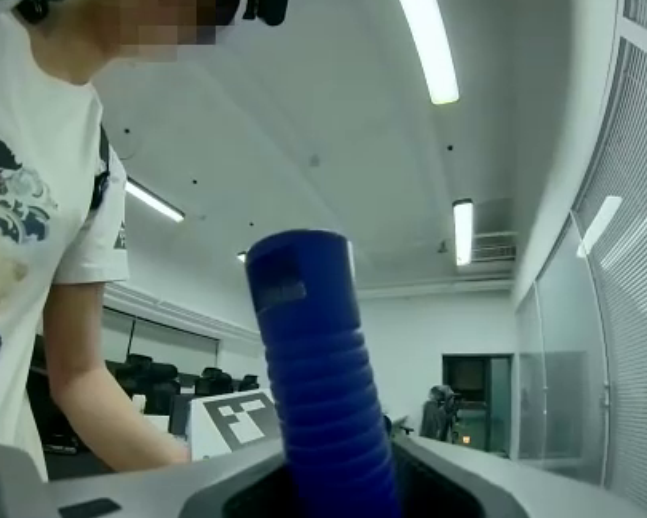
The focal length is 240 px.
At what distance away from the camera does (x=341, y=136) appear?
276.7 centimetres

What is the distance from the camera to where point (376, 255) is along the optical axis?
4.652 m

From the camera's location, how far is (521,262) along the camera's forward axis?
2827 mm

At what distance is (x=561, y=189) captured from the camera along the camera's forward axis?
4.691 ft

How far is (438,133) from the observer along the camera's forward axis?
2521 mm

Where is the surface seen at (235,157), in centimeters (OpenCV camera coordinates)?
(-113.6, -133.7, 311.0)

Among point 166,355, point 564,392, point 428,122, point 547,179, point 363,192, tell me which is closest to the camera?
point 564,392

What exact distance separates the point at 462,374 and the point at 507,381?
83.4cm

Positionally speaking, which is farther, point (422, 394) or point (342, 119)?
point (422, 394)

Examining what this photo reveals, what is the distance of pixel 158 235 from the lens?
4.125m

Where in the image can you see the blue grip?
(317, 405)

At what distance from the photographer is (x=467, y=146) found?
100.38 inches

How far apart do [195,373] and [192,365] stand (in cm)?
18.9

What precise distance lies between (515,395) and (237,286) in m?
6.010

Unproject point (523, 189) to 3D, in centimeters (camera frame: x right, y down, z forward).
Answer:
(241.1, -100.6, 245.8)

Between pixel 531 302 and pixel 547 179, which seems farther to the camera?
pixel 531 302

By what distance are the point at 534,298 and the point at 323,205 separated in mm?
3182

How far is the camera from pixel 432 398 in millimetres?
2477
